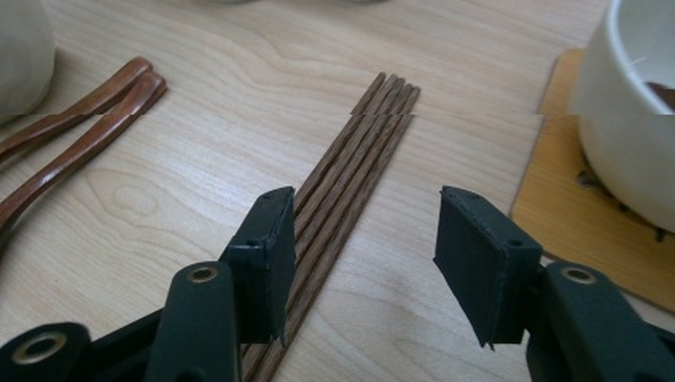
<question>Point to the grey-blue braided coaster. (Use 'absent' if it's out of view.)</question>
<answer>absent</answer>
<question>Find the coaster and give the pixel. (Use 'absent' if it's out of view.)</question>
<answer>(575, 231)</answer>
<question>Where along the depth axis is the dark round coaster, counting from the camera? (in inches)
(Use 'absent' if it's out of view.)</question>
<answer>absent</answer>
